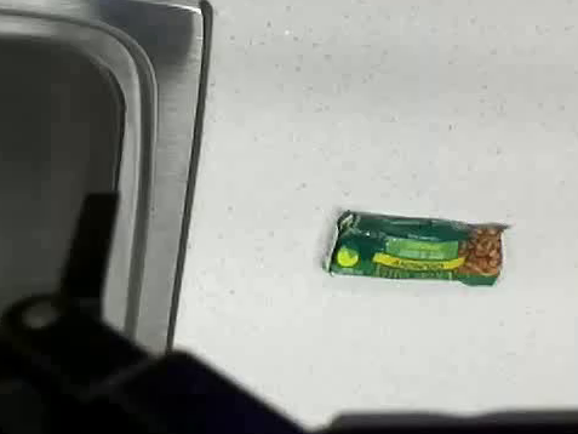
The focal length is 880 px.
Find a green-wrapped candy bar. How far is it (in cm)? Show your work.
Location: (415, 249)
Endpoints: (413, 278), (419, 218)
Size in the image = sqrt((419 - 413)^2 + (278 - 218)^2) = 60 px
True size ≈ 4.2 cm
Depth = focal length * true size / size in the image = 880 * 4.2 / 60 = 61.6 cm
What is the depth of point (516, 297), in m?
0.655
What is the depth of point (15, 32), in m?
0.532
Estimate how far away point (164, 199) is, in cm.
58.6
